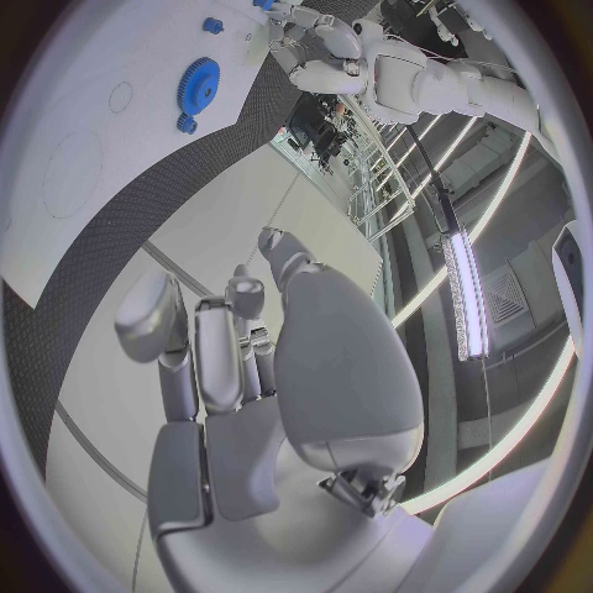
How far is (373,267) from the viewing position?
128.4 centimetres

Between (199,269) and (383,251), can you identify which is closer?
(199,269)

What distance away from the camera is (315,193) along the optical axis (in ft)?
3.486

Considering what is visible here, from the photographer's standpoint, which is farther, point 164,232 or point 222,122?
point 164,232

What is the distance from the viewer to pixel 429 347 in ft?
5.512

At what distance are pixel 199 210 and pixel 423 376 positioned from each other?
8.825 feet

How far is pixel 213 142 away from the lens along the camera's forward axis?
0.236 m

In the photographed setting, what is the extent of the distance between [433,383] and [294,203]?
2246 millimetres

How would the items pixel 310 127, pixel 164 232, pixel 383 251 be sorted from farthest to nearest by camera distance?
pixel 383 251 → pixel 310 127 → pixel 164 232

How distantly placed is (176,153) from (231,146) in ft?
0.638

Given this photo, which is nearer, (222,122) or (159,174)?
(159,174)

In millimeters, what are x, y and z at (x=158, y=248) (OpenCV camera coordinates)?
(-794, -226, 789)

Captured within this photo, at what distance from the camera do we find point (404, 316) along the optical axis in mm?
1825

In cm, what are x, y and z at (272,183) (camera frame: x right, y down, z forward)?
(-12.4, -59.4, 99.2)

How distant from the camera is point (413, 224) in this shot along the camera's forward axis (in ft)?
7.712

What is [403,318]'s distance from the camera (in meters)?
1.842

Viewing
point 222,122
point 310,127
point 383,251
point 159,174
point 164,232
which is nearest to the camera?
point 159,174

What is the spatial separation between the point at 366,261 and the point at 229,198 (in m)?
1.082

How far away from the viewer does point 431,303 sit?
180.4cm

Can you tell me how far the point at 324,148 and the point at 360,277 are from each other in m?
1.089

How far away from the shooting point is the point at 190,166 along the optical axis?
8.73 inches

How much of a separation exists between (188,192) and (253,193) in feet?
2.568

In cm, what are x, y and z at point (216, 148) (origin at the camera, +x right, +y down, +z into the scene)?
(-15.1, -23.9, 26.4)
